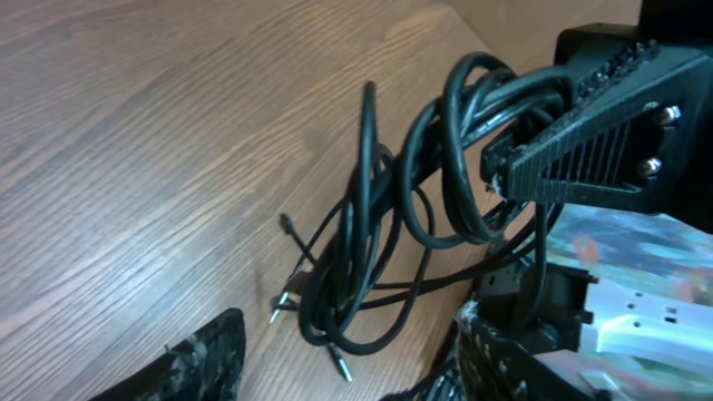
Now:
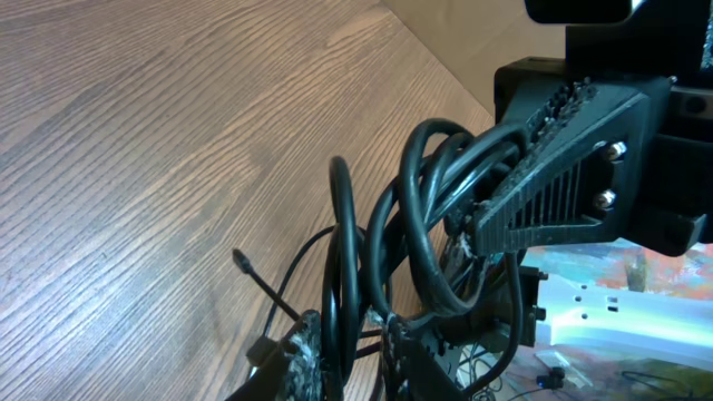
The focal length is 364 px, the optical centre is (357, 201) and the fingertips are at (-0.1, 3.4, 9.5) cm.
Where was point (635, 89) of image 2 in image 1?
[701, 51]
